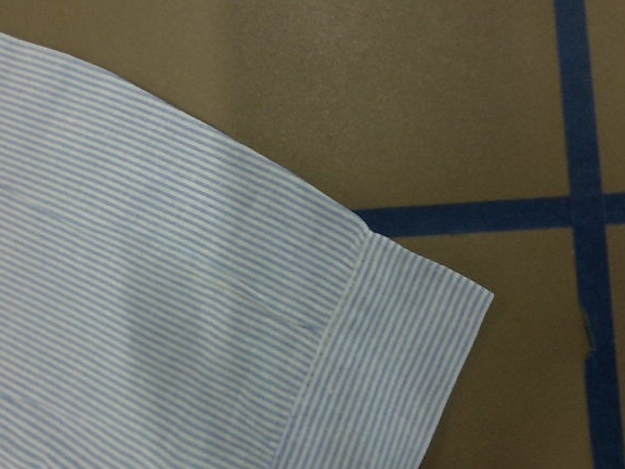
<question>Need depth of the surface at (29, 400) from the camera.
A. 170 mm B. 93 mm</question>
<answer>A</answer>
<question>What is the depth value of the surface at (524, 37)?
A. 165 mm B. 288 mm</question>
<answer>A</answer>
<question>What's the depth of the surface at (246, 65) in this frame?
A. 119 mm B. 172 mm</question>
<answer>B</answer>
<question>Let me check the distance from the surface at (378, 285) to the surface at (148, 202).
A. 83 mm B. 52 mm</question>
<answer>A</answer>
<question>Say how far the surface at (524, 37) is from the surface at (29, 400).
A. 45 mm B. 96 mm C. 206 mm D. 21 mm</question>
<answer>C</answer>
